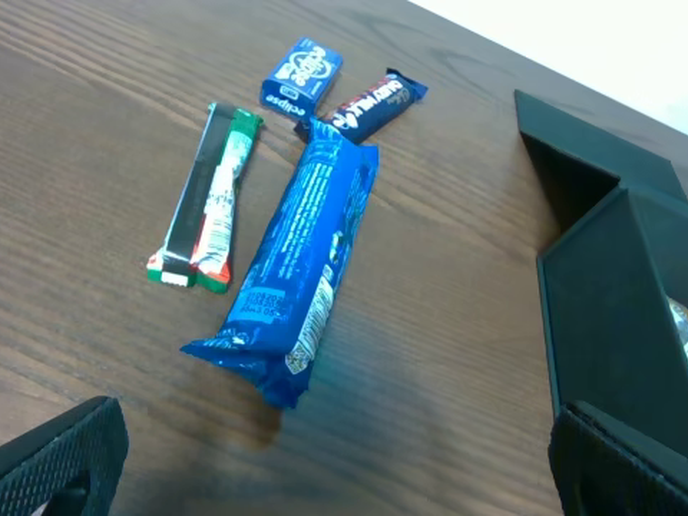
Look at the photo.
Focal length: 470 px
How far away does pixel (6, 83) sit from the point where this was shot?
26.6 cm
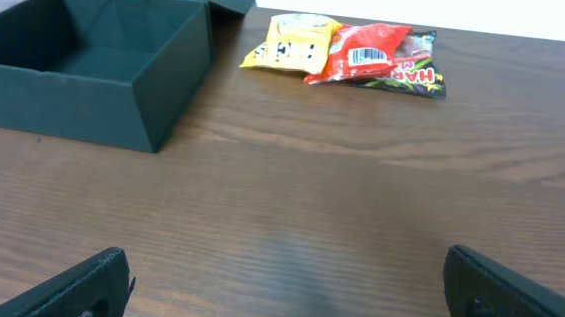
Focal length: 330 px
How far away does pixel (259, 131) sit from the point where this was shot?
34.1 cm
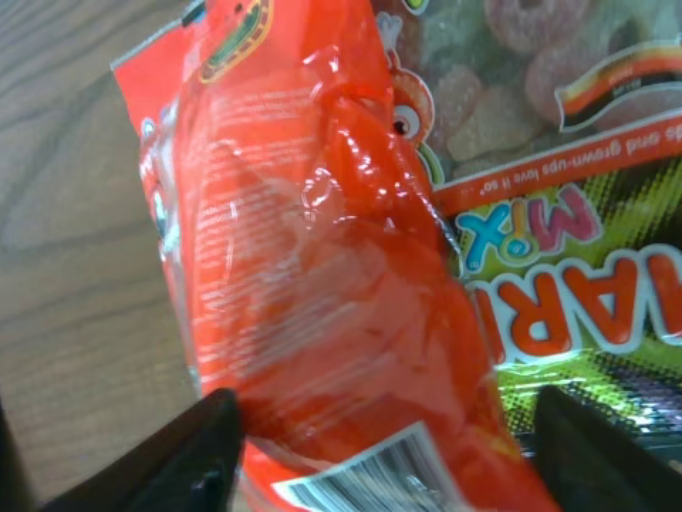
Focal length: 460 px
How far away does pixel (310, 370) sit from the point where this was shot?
9.1 cm
